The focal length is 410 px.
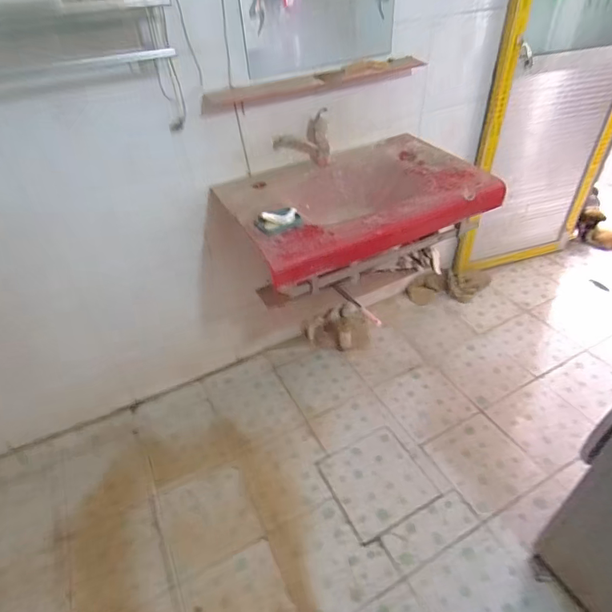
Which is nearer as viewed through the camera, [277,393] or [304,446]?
[304,446]

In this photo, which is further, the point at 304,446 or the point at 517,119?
the point at 517,119

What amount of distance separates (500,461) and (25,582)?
4.975 feet

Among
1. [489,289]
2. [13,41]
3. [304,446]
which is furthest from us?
[489,289]

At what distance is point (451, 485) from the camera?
132.6 cm

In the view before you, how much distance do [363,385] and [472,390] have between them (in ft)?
1.427

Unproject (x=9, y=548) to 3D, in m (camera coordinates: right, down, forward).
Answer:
(-0.882, 0.722, 1.210)

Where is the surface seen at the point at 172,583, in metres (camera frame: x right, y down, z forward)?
(-0.384, 0.798, 1.169)

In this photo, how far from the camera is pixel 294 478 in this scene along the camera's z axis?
138.2 cm

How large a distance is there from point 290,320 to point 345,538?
827 mm

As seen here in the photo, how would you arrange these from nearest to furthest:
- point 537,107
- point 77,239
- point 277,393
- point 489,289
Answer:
point 77,239 < point 277,393 < point 537,107 < point 489,289

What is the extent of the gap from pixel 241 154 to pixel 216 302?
1.812ft

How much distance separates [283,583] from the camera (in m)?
1.154

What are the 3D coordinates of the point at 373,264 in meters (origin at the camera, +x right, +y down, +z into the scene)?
(0.246, -0.152, 1.487)

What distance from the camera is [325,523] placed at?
1.274 meters

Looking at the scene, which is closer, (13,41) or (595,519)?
(13,41)

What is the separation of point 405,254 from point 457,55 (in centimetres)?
82.5

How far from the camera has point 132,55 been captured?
1014mm

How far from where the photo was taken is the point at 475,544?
1196mm

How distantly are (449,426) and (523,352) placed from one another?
1.679 ft

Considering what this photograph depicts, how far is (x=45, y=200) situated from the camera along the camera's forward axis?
1176mm

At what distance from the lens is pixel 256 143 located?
129.8cm

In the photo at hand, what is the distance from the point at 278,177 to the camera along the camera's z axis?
4.349ft
